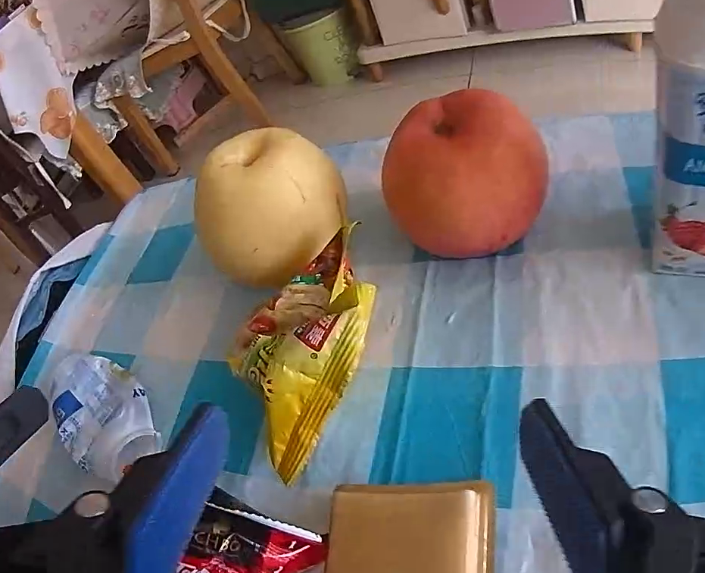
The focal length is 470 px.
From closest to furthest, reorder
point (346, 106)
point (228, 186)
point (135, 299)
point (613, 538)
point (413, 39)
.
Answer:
1. point (613, 538)
2. point (228, 186)
3. point (135, 299)
4. point (413, 39)
5. point (346, 106)

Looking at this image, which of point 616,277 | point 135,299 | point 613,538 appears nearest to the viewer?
point 613,538

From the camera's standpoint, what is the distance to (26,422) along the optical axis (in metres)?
0.154

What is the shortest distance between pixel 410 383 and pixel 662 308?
0.110 metres

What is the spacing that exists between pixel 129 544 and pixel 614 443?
0.150 meters

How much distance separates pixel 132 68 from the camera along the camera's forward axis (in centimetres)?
113.9

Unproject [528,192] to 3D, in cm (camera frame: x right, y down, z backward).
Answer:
(7.2, -3.9, -18.1)

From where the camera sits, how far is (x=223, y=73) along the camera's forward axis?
116.9 cm

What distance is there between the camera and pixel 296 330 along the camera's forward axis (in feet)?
0.568

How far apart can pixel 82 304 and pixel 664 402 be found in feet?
1.263

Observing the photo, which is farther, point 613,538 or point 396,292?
point 396,292

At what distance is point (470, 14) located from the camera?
108.3 centimetres

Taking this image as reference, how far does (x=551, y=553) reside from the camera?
0.125 m

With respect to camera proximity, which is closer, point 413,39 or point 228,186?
point 228,186

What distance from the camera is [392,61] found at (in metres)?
1.385

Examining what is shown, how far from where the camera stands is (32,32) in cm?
89.0

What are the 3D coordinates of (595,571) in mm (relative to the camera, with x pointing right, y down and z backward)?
(41, 49, -61)

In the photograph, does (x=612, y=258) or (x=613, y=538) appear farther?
(x=612, y=258)

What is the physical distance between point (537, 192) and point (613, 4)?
1102mm

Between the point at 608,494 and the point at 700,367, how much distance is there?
11.0 centimetres

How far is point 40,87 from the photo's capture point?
3.229ft

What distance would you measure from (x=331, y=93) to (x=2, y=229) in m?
1.333

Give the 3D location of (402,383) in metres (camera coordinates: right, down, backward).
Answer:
(0.020, 0.040, -0.188)
